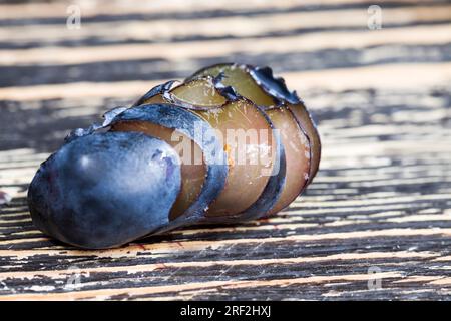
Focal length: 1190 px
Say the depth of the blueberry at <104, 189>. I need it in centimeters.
9.1 centimetres

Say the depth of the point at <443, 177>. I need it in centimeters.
11.5 centimetres

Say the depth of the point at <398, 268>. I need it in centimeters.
9.7 centimetres

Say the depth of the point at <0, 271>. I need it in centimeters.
9.5 centimetres

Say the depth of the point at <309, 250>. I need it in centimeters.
10.0 centimetres

